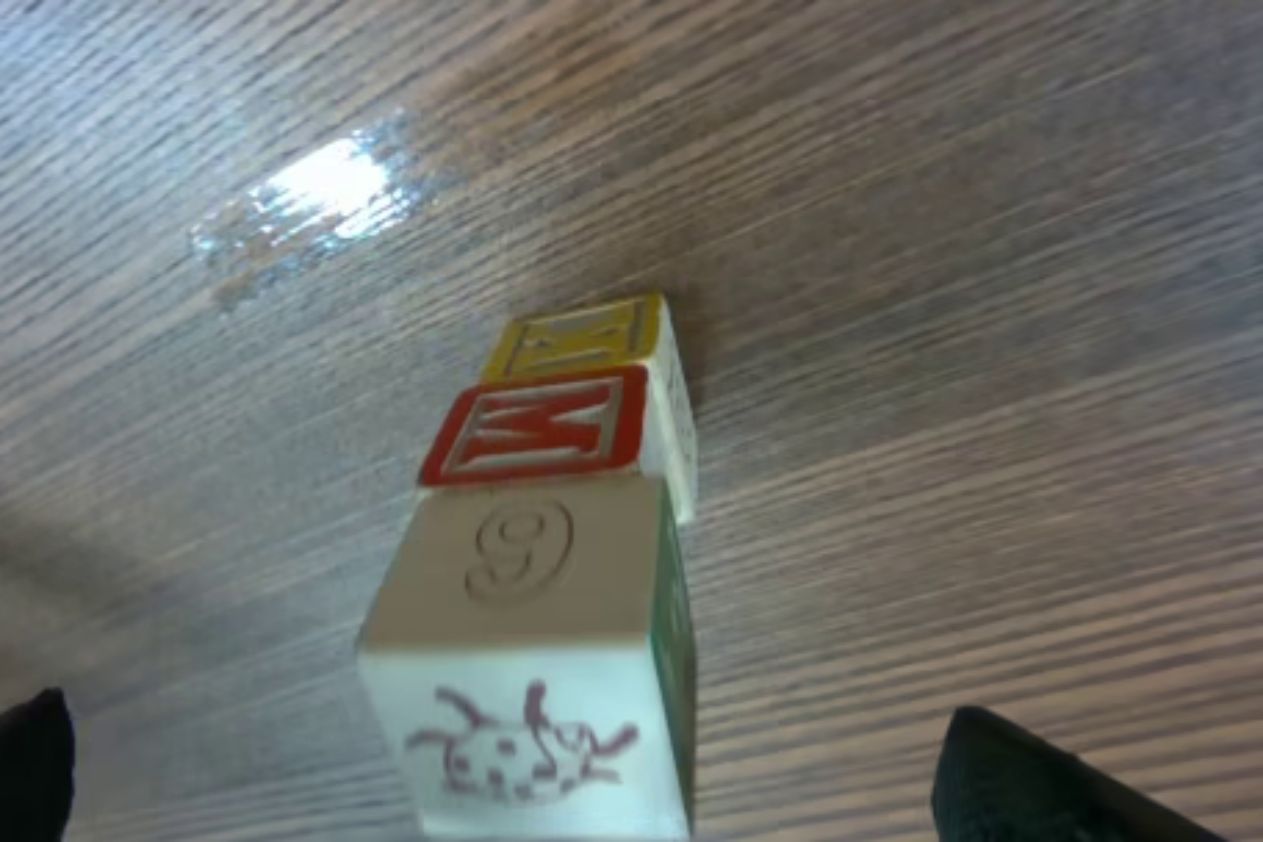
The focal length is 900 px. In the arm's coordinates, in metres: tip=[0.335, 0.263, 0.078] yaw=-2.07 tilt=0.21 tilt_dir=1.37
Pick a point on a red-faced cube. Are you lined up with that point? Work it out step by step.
Red-faced cube: at (558, 425)
Spot straight below the gripper: (502, 748)
Offset right in the image ≈ -0.001 m
Offset up in the image ≈ 0.018 m
Image right, in the arm's axes = (cos(yaw), sin(yaw)) = (cos(-2.07), sin(-2.07)) = (-0.479, -0.878)
Image up, in the arm's axes = (-sin(yaw), cos(yaw)) = (0.878, -0.479)
Move = offset right · image right + offset up · image up = -0.001 · (-0.479, -0.878) + 0.018 · (0.878, -0.479) = (0.016, -0.008) m
Goal = tip + move = (0.335, 0.263) + (0.016, -0.008) = (0.351, 0.255) m
Distance to move = √(0.016² + (-0.008)²) = 0.018 m
Lined up (within 0.02 m)? 0.018 < 0.02, so yes
